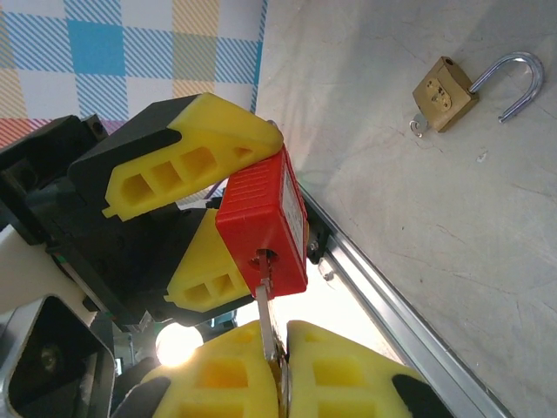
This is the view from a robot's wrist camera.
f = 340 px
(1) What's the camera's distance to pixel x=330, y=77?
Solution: 45.1 cm
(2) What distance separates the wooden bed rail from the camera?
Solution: I can't find the wooden bed rail in this picture.
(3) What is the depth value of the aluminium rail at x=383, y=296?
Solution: 38.8 cm
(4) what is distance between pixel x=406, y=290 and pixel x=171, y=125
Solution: 31.7 cm
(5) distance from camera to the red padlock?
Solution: 10.2 cm
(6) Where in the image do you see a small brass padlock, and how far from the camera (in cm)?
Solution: x=446, y=93, 27.2 cm
